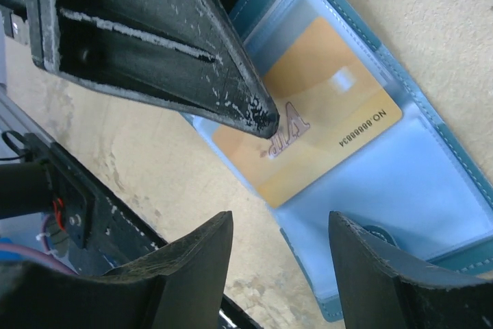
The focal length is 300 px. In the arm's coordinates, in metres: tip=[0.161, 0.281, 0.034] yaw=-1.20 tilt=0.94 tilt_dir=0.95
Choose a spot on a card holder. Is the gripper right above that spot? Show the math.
Card holder: pixel (407, 186)
Going straight down, the gripper lands at: (296, 215)
Error right in the picture: about 0.056 m
Error up in the picture: about 0.020 m
Picture right, in the arm's axes = (cos(yaw), sin(yaw)) = (cos(-1.20), sin(-1.20)) = (0.362, -0.932)
Picture up, in the arm's axes = (-sin(yaw), cos(yaw)) = (0.932, 0.362)
Move = error right * picture right + error up * picture up = 0.056 * (0.362, -0.932) + 0.020 * (0.932, 0.362) = (0.039, -0.045) m
Goal = tip + move = (0.161, 0.281) + (0.039, -0.045) = (0.200, 0.236) m
Length of the move = sqrt(0.039^2 + (-0.045)^2) = 0.060 m
Lined up (within 0.02 m)? 0.060 >= 0.02, so no
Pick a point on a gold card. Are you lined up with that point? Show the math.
Gold card: pixel (337, 107)
Going straight down, the gripper lands at: (296, 215)
Error right in the picture: about 0.027 m
Error up in the picture: about 0.054 m
Picture right, in the arm's axes = (cos(yaw), sin(yaw)) = (cos(-1.20), sin(-1.20)) = (0.362, -0.932)
Picture up, in the arm's axes = (-sin(yaw), cos(yaw)) = (0.932, 0.362)
Move = error right * picture right + error up * picture up = 0.027 * (0.362, -0.932) + 0.054 * (0.932, 0.362) = (0.060, -0.006) m
Goal = tip + move = (0.161, 0.281) + (0.060, -0.006) = (0.221, 0.275) m
Length of the move = sqrt(0.060^2 + (-0.006)^2) = 0.060 m
Lined up (within 0.02 m)? 0.060 >= 0.02, so no
